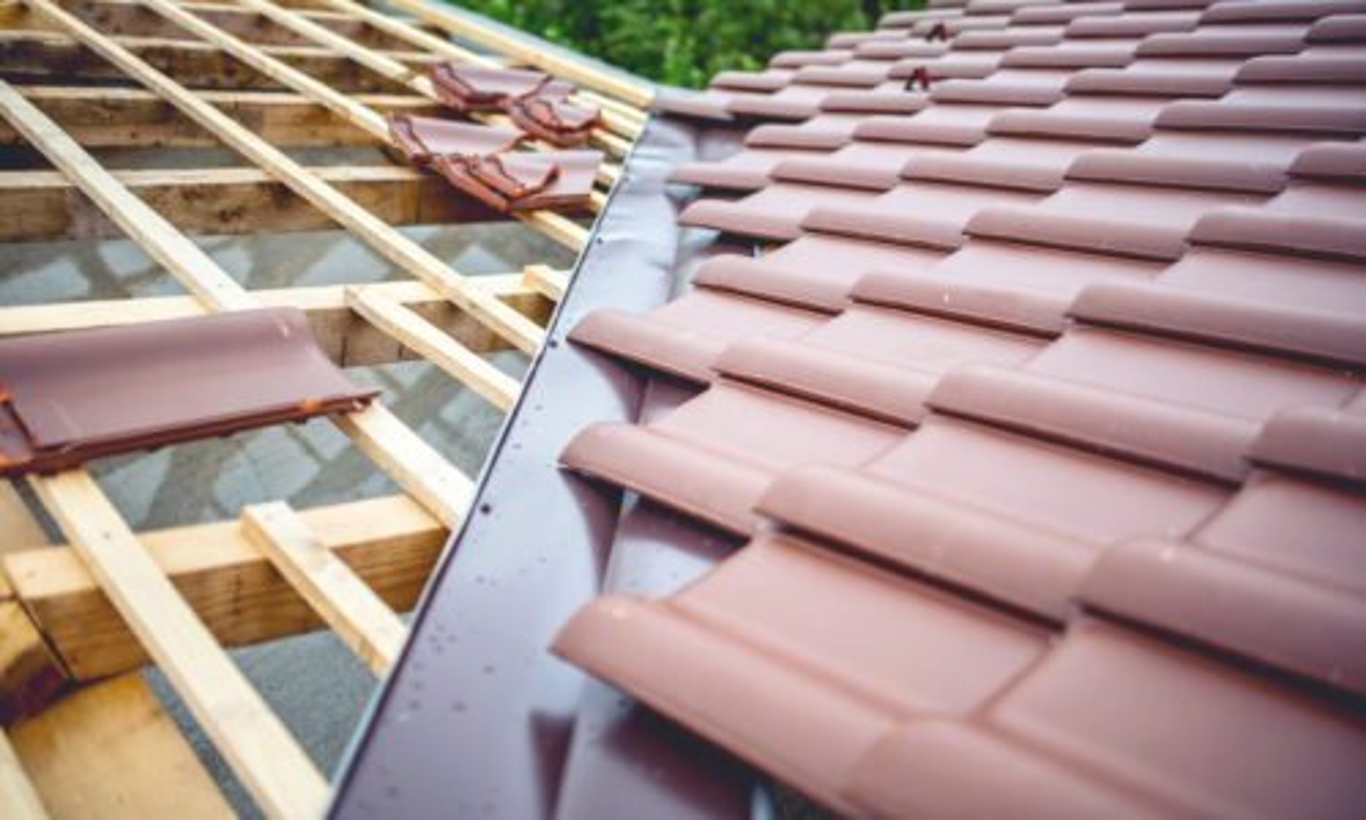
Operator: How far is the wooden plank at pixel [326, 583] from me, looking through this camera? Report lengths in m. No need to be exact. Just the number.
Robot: 1.87
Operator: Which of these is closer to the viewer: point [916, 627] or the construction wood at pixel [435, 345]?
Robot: point [916, 627]
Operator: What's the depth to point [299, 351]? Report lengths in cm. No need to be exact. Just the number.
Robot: 239
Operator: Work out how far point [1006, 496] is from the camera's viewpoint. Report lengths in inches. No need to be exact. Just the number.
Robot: 66
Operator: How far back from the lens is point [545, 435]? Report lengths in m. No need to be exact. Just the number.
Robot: 2.13
